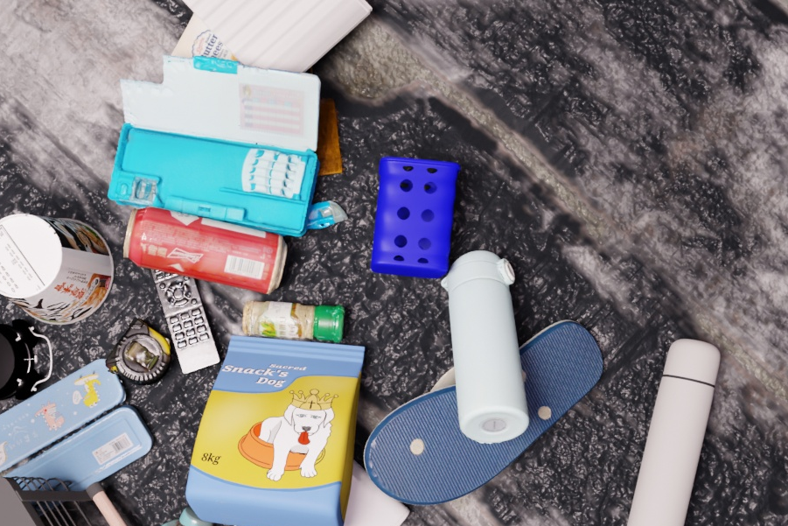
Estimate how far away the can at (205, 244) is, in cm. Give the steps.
Edge pixels: (126, 232), (284, 266)
Physical span across the line of sight ≈ 17.6 cm
Span in the image = √((284 - 126)² + (266 - 232)²) = 162 px
Focal length ≈ 800 px
Depth = focal length × physical span / span in the image = 800 × 17.6 / 162 = 86.9 cm
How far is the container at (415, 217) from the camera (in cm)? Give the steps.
Edge pixels: (420, 159), (407, 276)
Physical span across the line of sight ≈ 12.7 cm
Span in the image = √((420 - 407)² + (276 - 159)²) = 118 px
Depth = focal length × physical span / span in the image = 800 × 12.7 / 118 = 86.1 cm
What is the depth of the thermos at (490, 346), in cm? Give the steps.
Edge pixels: (477, 250), (495, 443)
Physical span across the line of sight ≈ 19.8 cm
Span in the image = √((495 - 477)² + (443 - 250)²) = 194 px
Depth = focal length × physical span / span in the image = 800 × 19.8 / 194 = 81.6 cm
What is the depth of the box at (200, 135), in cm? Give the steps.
Edge pixels: (120, 130), (318, 163)
Physical span across the line of sight ≈ 22.1 cm
Span in the image = √((318 - 120)² + (163 - 130)²) = 201 px
Depth = focal length × physical span / span in the image = 800 × 22.1 / 201 = 88.0 cm
